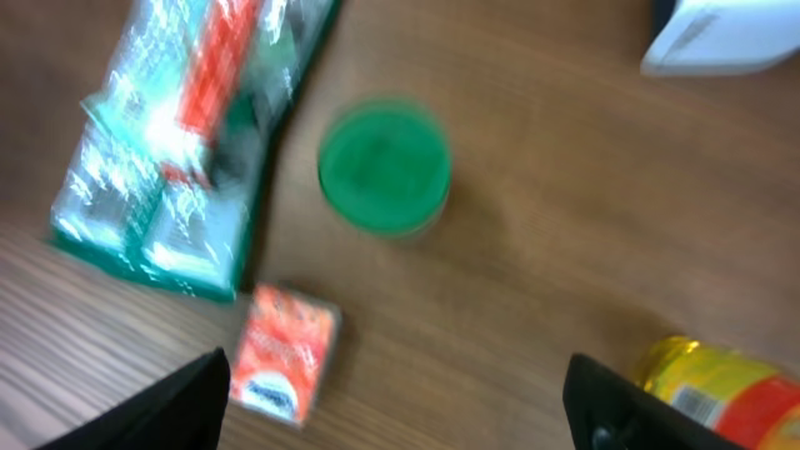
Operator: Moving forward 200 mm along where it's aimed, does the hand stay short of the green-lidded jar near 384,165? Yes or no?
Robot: no
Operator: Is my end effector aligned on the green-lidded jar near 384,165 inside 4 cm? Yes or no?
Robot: yes
